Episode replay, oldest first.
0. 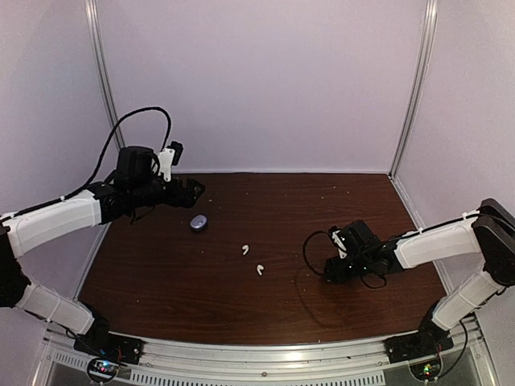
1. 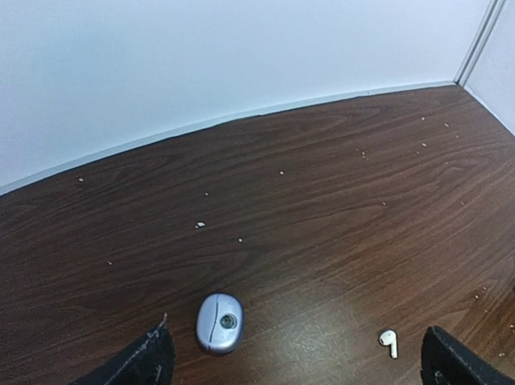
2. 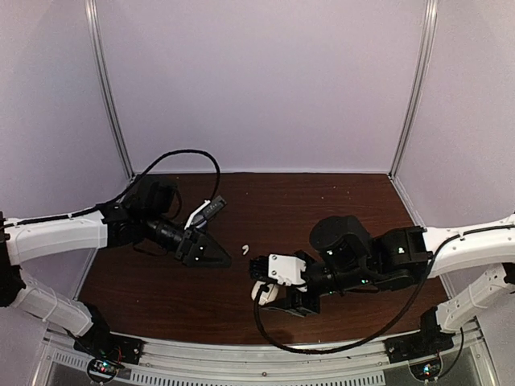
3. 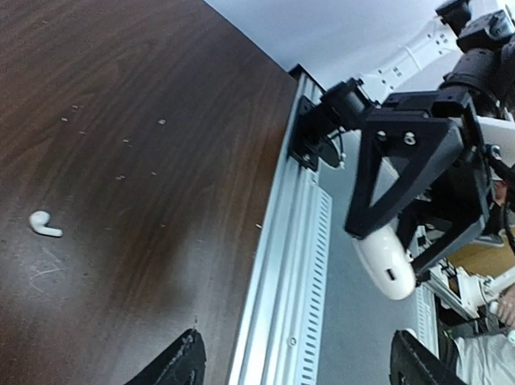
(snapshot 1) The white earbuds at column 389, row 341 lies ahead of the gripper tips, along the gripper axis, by 14.2 centimeters.
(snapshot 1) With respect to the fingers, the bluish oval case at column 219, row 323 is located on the left.
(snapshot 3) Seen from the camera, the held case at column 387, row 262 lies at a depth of 15.0 centimeters.
